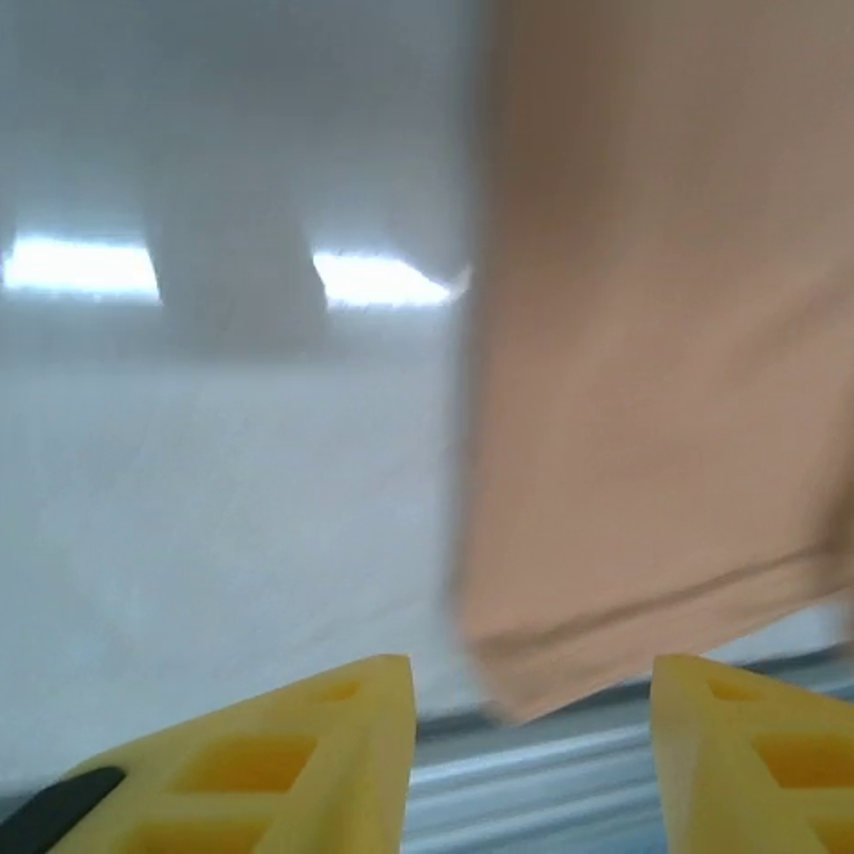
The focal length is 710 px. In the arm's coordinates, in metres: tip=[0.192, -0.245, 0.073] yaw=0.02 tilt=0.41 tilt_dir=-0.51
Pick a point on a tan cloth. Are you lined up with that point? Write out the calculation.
Tan cloth: pixel (795, 305)
Where the gripper would land: (425, 440)
Gap right in the image ≈ 0.078 m
Gap up in the image ≈ 0.015 m
Image right, in the arm's axes = (cos(yaw), sin(yaw)) = (cos(0.02), sin(0.02)) = (1.000, 0.020)
Image up, in the arm's axes = (-sin(yaw), cos(yaw)) = (-0.020, 1.000)
Move = gap right × image right + gap up × image up = 0.078 × (1.000, 0.020) + 0.015 × (-0.020, 1.000) = (0.078, 0.017) m
Target = tip + move = (0.192, -0.245) + (0.078, 0.017) = (0.270, -0.228) m
Distance to move = √(0.078² + 0.017²) = 0.080 m
Lined up (within 0.02 m)? 0.080 ≥ 0.02, so no
